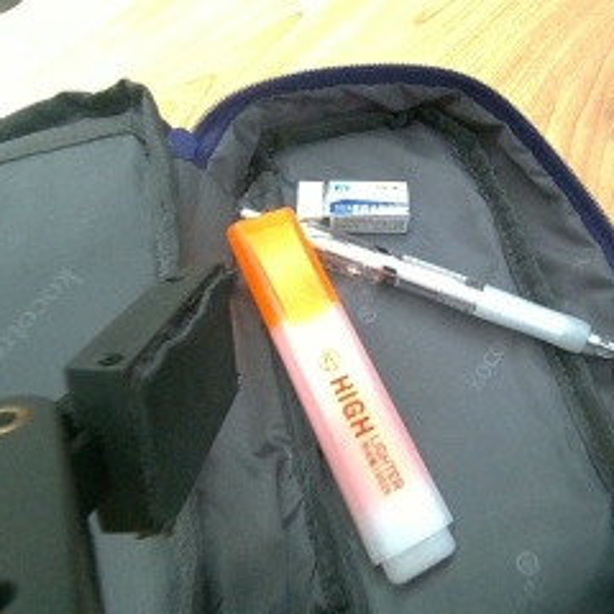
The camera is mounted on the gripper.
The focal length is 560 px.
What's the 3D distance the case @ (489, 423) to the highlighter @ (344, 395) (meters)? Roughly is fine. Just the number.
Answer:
0.05
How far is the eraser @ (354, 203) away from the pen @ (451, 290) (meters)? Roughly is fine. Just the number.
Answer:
0.05
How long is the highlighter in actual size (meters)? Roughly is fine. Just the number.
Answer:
0.12
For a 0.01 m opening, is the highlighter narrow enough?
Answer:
nope
